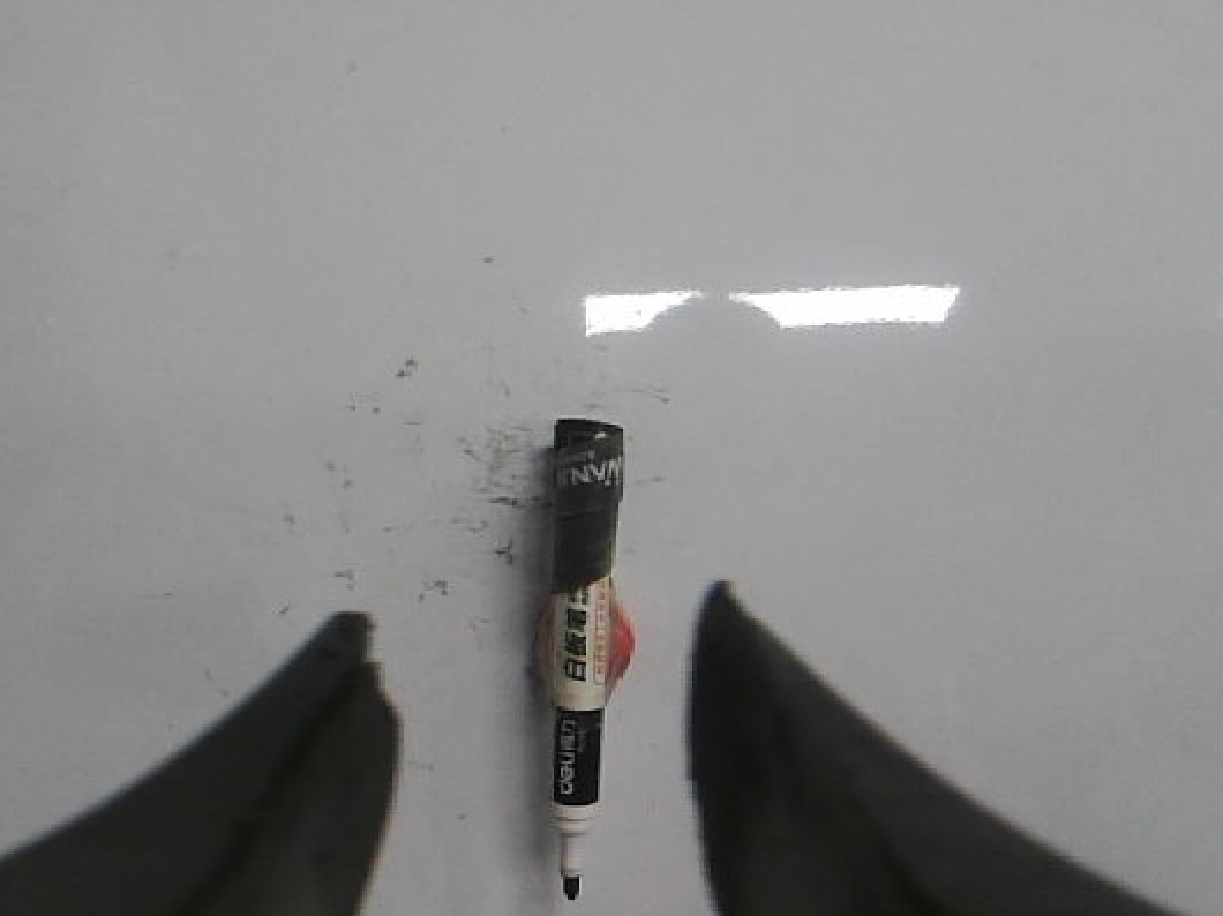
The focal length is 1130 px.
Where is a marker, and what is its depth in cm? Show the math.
Position in the image: (587, 635)
Edges: (588, 421), (588, 834)
Apparent size = 834 − 421 = 413 px
True size ≈ 12.7 cm
Depth = focal length × true size / apparent size = 1130 × 12.7 / 413 = 34.7 cm
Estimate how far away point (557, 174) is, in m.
0.346
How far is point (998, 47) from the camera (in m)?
0.346
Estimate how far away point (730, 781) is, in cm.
10.8
